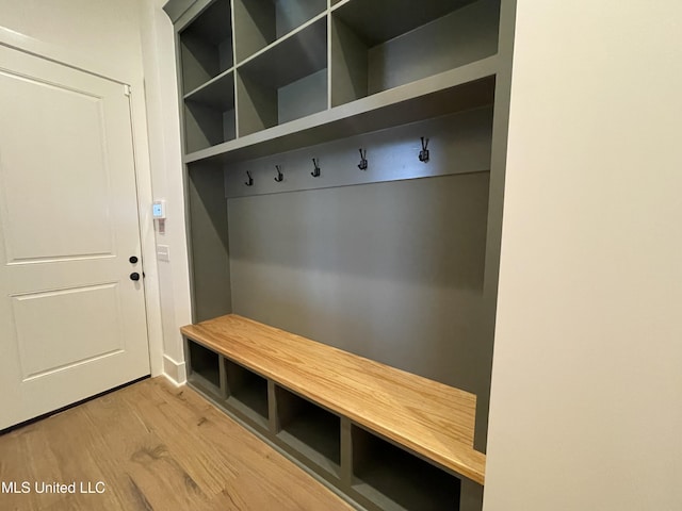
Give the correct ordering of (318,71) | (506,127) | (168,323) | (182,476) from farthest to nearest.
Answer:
(168,323), (318,71), (182,476), (506,127)

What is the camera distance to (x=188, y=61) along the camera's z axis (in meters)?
1.92

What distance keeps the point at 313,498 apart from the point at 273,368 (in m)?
0.59

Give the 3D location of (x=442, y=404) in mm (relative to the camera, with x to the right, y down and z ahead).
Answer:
(443, 647, 1160)

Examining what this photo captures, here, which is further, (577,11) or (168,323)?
(168,323)

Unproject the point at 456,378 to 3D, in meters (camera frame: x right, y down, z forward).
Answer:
(0.55, 0.59, 1.28)

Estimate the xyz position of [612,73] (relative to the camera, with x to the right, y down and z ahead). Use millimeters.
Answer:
(567, -380, 557)

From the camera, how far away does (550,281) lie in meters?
0.66

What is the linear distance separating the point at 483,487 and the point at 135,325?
2.41 meters

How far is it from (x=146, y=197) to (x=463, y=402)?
2490mm

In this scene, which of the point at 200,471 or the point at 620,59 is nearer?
the point at 620,59

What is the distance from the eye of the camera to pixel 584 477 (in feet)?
2.11

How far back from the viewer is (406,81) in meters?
1.28

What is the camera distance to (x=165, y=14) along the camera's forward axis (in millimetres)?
1832

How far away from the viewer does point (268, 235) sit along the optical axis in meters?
1.98

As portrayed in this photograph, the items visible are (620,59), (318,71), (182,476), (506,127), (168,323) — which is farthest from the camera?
(168,323)

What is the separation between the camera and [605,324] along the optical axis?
1.97ft

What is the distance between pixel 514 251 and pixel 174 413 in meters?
2.15

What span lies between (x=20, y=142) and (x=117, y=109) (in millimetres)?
586

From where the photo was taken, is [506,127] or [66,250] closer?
[506,127]

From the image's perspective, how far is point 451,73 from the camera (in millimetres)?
863

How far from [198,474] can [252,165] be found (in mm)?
1877

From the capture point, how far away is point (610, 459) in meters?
0.62
